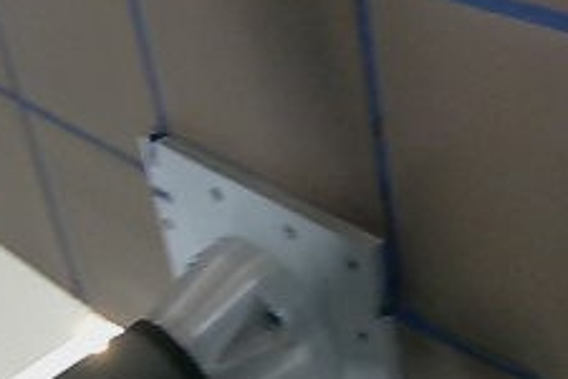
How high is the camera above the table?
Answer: Approximately 0.387 m.
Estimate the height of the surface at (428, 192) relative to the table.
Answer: Approximately 0.000 m.
